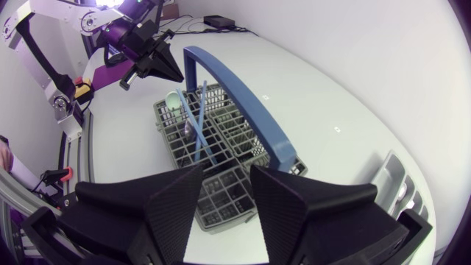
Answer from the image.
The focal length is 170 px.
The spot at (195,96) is 4.7 inches above the table.
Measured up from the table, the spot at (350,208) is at 9.6 inches.
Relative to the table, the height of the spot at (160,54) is 6.7 inches.
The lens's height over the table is 11.8 inches.
